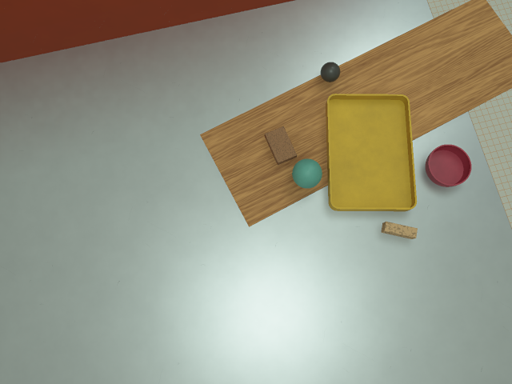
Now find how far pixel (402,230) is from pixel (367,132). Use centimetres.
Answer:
20cm
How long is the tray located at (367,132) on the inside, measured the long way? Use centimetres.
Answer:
23cm
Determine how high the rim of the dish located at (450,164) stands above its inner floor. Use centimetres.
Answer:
2cm
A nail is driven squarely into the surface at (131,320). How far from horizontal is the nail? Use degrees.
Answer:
90 degrees
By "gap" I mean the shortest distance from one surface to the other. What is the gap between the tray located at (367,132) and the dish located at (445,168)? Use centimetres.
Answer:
3cm
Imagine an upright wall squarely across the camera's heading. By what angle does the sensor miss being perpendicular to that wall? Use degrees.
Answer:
12 degrees
